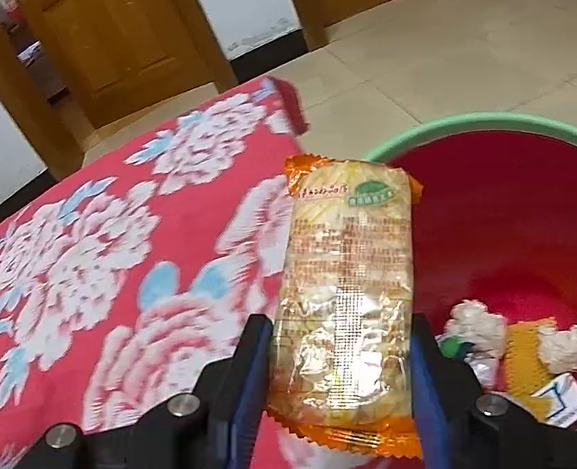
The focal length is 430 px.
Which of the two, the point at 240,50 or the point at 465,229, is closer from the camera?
the point at 465,229

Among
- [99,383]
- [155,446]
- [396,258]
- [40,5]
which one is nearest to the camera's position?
[155,446]

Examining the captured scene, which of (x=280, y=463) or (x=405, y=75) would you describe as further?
(x=405, y=75)

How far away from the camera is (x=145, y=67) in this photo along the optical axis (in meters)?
1.915

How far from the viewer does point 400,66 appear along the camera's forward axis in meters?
1.444

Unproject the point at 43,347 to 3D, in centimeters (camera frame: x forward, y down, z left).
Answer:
(27.1, 8.4, 18.4)

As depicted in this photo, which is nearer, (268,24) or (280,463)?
(280,463)

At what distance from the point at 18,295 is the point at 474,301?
0.451 metres

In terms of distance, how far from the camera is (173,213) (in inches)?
12.42

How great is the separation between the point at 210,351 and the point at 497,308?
0.329 metres

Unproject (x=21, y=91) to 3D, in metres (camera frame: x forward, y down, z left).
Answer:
(1.555, -0.617, 1.222)

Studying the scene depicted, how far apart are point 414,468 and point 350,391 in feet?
0.232

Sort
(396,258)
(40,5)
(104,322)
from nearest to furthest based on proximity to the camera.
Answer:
(396,258)
(104,322)
(40,5)

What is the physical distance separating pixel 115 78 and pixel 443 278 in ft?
6.778

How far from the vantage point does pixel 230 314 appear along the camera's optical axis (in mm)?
228

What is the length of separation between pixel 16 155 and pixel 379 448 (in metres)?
2.092

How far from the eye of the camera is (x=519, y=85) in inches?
44.77

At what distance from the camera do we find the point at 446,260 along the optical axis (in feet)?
1.238

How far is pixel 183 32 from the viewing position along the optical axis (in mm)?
1774

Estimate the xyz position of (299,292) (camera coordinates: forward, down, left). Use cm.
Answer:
(12.2, 1.7, -0.3)

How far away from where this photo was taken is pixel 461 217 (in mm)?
338

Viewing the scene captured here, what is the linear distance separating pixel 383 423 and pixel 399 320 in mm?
28

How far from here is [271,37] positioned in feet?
5.656
